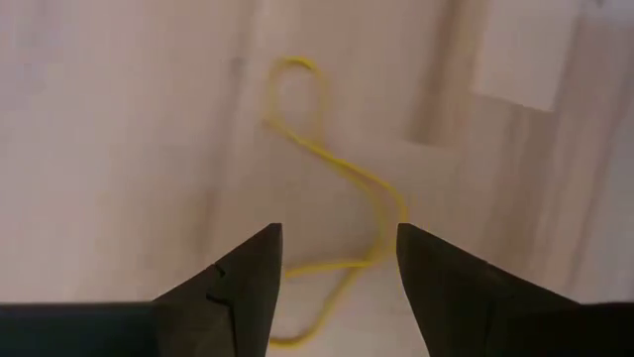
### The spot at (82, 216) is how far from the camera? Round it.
~12 cm

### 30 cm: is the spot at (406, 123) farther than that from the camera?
no

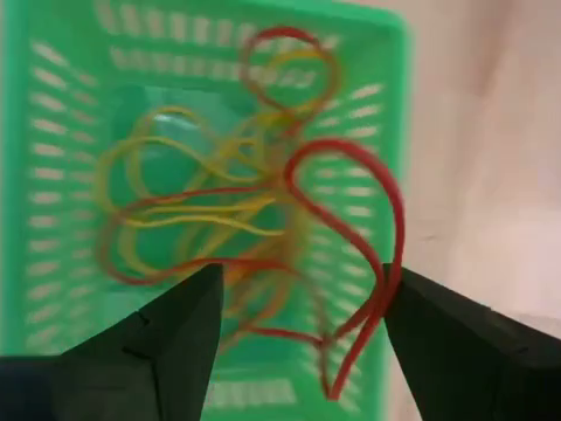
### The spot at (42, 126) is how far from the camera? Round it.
~11 cm

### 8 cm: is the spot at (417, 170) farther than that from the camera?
yes

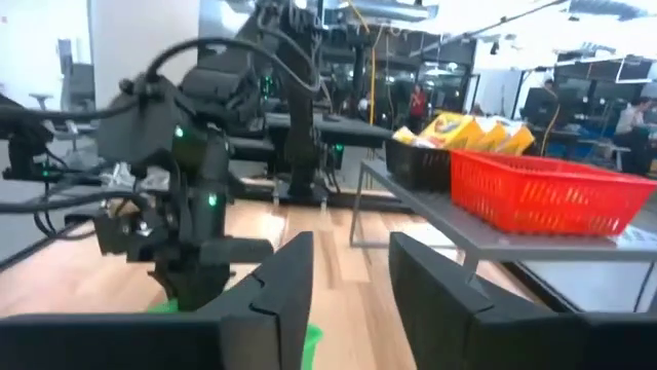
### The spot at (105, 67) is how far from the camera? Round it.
~51 cm

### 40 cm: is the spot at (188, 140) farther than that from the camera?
no

